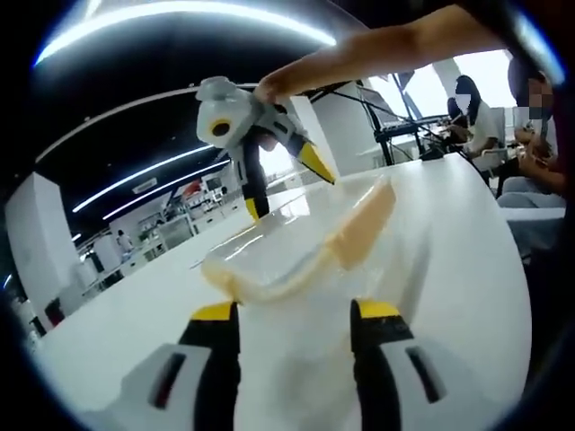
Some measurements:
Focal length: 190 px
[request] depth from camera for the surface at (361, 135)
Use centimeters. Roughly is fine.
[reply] about 459 centimeters
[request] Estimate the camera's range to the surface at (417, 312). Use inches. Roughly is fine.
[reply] about 4 inches
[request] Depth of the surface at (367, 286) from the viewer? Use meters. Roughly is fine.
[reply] about 0.16 meters
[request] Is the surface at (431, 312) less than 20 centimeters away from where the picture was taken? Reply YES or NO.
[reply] YES
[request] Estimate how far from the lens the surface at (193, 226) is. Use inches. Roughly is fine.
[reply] about 86 inches
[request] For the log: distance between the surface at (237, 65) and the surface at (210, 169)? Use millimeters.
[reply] about 4101 millimeters
